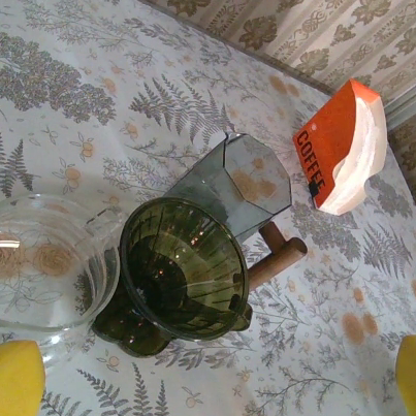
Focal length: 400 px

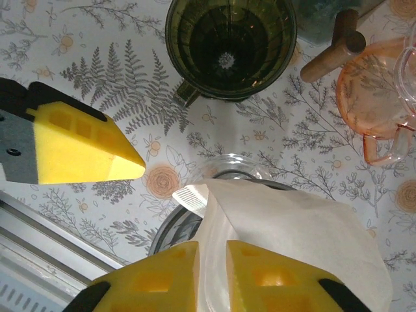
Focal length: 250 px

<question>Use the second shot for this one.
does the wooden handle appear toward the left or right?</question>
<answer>Right</answer>
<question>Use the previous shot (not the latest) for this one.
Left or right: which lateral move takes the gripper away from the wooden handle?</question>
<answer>Left</answer>
